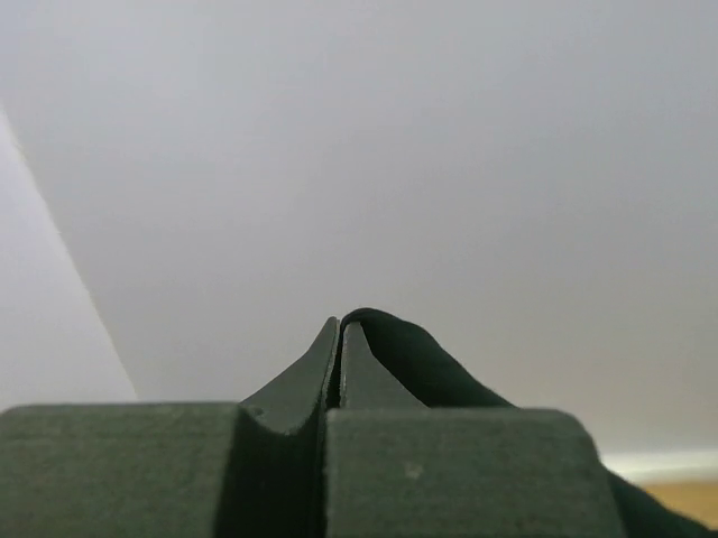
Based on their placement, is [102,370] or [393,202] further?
[102,370]

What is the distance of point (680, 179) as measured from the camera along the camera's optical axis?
0.498 m

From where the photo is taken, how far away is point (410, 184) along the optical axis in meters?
0.507

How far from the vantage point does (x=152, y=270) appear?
56.4 centimetres

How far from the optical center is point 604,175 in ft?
1.630

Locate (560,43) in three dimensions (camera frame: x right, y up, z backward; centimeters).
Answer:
(19.8, 23.2, -43.4)

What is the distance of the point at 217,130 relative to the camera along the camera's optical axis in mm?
479

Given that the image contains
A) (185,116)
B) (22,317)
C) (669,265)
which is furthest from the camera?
(22,317)

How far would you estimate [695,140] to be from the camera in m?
0.479

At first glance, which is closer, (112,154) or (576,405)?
(112,154)

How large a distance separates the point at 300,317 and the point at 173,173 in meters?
0.239

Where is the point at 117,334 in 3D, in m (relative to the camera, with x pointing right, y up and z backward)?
(-0.345, -0.083, -0.612)

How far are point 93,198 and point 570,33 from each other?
55.4 cm

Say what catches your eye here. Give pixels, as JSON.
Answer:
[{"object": "cloth", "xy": [415, 359]}]

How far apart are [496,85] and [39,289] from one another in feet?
2.055

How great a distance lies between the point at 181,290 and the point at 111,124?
0.215m

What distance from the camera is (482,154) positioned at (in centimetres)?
48.9

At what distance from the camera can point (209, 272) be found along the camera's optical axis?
22.33 inches
